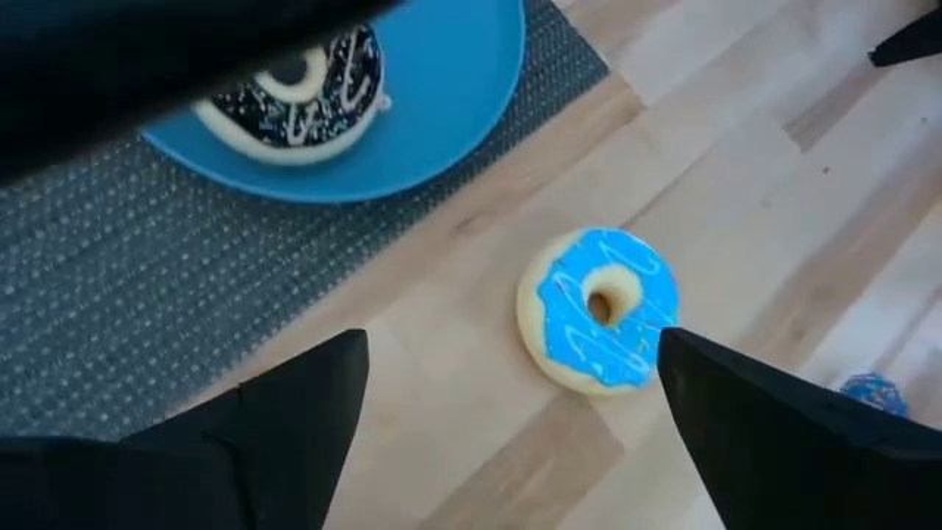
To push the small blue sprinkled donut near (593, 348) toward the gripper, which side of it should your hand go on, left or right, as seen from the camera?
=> Right
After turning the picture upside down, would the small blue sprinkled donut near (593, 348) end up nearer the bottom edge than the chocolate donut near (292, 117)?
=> No
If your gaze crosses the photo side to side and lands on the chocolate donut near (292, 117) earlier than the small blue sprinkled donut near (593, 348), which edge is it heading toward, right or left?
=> Right
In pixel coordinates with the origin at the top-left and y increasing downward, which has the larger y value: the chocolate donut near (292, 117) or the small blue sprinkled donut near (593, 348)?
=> The small blue sprinkled donut
